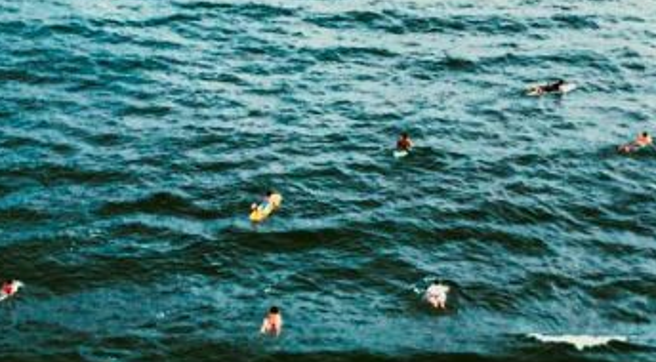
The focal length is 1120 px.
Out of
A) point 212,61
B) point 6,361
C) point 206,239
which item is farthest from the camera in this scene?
point 212,61

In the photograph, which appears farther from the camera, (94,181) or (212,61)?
(212,61)

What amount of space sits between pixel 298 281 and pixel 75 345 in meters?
6.88

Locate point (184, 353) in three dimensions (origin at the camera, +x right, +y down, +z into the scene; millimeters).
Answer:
(-3884, 4654, 30632)

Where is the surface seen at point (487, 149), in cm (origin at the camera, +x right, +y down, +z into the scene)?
(603, -119, 4246)

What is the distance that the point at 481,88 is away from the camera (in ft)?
156

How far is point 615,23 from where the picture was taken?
179 feet

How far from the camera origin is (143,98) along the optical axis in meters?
46.2

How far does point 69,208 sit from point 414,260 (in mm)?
11665

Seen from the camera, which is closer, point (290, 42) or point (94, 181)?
point (94, 181)

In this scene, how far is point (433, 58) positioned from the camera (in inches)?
1990

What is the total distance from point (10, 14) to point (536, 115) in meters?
26.2

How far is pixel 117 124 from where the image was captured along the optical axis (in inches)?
1724

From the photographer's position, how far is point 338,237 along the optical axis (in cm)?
3630

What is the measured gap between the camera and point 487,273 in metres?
34.6

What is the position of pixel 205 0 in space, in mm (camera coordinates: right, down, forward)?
(-6231, -9138, 56867)

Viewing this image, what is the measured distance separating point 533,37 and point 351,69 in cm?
959

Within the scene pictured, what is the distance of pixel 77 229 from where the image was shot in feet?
119

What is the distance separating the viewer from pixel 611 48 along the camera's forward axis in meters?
51.7

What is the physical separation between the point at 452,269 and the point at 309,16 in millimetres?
23585

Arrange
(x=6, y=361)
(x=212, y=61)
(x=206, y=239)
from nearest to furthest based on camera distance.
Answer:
(x=6, y=361)
(x=206, y=239)
(x=212, y=61)

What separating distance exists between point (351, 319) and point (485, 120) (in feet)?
49.4

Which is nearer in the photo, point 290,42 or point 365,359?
point 365,359
